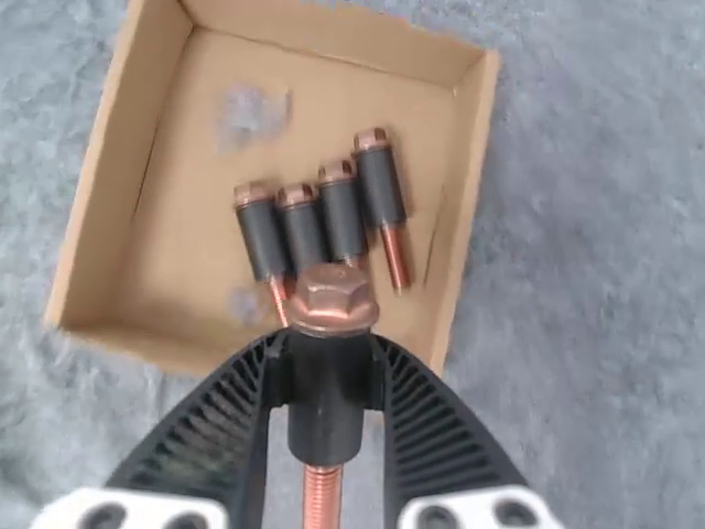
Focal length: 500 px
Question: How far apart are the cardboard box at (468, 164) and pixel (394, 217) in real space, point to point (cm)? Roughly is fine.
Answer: 4 cm.

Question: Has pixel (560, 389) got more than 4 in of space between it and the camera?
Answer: Yes.

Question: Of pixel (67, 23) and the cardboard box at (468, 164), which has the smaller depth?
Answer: The cardboard box at (468, 164).

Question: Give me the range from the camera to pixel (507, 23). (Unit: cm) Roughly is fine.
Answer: 27 cm.

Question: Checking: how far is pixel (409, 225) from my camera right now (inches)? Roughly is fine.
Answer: 10 in.

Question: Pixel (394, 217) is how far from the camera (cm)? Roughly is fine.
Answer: 24 cm.

